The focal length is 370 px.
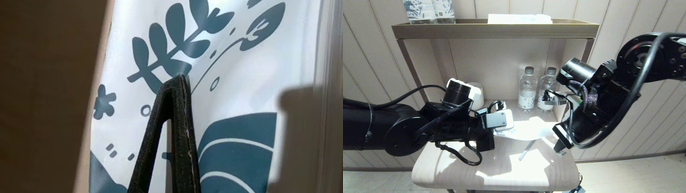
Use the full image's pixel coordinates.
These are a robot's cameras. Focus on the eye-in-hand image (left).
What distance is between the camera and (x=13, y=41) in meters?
0.258

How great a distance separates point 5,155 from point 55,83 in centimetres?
6.8

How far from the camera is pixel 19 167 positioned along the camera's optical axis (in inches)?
9.67

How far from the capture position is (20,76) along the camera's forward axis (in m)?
0.252

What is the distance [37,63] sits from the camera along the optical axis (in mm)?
244

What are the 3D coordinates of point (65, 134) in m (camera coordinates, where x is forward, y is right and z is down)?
(0.226, -0.066, 0.023)

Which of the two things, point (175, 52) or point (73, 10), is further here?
point (73, 10)

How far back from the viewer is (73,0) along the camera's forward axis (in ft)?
0.758

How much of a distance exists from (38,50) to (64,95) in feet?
0.133

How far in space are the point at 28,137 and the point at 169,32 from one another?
139 mm

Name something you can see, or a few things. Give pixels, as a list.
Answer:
- printed bag (223, 34)

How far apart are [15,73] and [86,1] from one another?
76 mm

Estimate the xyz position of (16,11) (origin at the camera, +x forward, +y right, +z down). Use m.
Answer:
(0.259, -0.110, -0.061)

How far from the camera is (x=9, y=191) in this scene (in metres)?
0.248

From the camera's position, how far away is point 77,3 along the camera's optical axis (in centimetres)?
22.9

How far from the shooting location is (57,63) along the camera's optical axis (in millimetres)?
234
